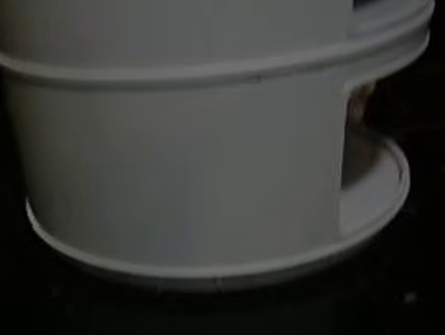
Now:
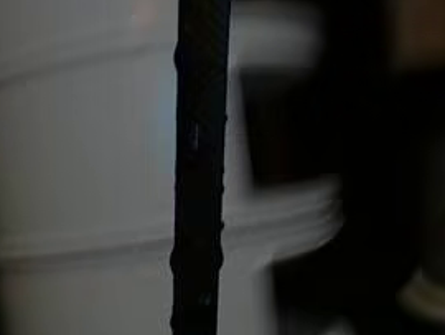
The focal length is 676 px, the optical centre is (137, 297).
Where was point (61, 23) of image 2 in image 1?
out of view
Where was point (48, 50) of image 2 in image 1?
out of view
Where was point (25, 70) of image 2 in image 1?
out of view
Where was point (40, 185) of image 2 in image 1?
out of view
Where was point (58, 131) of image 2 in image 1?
out of view
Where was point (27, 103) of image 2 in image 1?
out of view
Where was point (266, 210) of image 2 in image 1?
out of view
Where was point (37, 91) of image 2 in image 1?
out of view
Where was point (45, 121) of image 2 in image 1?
out of view
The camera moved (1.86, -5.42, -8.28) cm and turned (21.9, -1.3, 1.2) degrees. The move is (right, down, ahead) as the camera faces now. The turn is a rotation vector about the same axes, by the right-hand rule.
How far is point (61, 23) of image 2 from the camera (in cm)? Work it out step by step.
Same point in image 1: out of view, so can't triangulate
Estimated depth ≈ 35.2 cm
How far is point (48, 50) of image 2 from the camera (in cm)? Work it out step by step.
Same point in image 1: out of view, so can't triangulate
Estimated depth ≈ 35.6 cm
